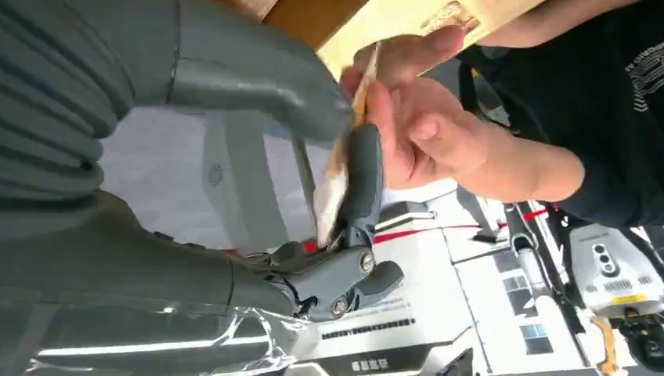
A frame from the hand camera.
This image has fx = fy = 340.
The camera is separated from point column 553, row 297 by 5.1 ft.
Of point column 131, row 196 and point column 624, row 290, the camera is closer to point column 624, row 290.
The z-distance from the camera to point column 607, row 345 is 4.6 ft.
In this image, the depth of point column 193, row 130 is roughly 6.0 ft.
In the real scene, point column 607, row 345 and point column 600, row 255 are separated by 1.3 ft, point to point.
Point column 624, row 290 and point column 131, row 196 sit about 8.9 ft from each other.
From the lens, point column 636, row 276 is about 4.3 ft away.
